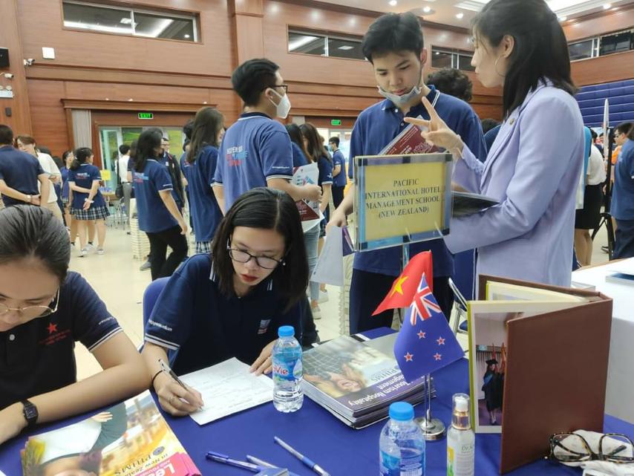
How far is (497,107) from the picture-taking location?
41.8ft

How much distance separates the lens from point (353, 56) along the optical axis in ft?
34.3

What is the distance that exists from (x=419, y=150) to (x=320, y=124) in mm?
9190

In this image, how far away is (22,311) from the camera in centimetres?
92

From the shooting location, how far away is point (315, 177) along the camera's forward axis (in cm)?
231

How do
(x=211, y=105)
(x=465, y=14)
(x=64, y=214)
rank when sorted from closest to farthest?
(x=64, y=214) → (x=211, y=105) → (x=465, y=14)

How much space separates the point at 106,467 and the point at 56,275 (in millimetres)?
406

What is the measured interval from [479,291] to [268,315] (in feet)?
1.90

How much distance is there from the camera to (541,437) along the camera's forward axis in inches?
29.4

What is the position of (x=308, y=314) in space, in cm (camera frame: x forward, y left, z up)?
(149, 3, -25)

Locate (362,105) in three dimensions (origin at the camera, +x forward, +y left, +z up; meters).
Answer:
(10.62, -1.05, 3.04)

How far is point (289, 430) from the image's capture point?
841mm

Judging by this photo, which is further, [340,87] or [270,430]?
[340,87]

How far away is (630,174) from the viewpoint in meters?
3.72

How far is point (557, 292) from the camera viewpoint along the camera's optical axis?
845mm

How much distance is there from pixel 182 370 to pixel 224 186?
1196 mm

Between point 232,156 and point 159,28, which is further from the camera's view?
point 159,28

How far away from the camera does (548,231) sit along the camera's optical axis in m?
1.08

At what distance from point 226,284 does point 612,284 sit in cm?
129

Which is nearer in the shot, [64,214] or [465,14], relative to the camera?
[64,214]

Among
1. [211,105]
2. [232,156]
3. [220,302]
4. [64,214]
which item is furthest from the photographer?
[211,105]

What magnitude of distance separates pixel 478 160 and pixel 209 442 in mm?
1102

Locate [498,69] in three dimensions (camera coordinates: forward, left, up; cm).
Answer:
(116, -46, 42)
